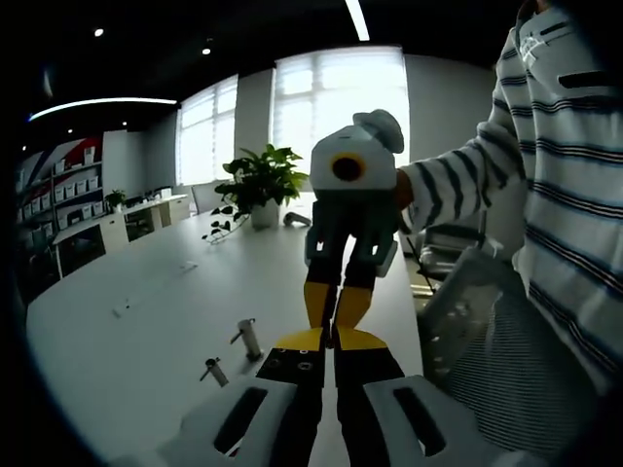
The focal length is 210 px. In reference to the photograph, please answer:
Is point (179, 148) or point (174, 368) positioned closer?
point (174, 368)

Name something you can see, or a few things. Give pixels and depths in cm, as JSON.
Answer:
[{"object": "potted plant", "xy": [255, 185], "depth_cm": 78.0}, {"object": "metal pins", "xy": [214, 371], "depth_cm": 16.4}]

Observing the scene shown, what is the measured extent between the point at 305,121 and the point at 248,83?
1.178 meters

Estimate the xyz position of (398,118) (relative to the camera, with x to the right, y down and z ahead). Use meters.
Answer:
(0.862, -1.405, 2.013)

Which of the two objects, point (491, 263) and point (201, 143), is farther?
point (201, 143)

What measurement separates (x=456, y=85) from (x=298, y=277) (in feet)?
9.265

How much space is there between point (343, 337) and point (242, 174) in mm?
882

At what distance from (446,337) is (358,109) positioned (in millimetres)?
2513

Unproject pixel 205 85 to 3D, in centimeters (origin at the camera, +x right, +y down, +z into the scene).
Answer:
(-218.3, -278.7, 248.5)

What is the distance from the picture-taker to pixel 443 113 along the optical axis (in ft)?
5.912

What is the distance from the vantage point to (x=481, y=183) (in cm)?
23.8

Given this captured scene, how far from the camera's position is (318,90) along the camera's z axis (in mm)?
2138

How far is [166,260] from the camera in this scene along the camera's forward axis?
0.527 meters

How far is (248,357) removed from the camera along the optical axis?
24.8 centimetres

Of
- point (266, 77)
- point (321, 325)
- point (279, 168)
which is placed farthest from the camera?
point (266, 77)

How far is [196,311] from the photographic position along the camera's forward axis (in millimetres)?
327

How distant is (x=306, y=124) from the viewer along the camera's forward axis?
7.607 feet

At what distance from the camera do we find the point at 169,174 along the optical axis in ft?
10.823
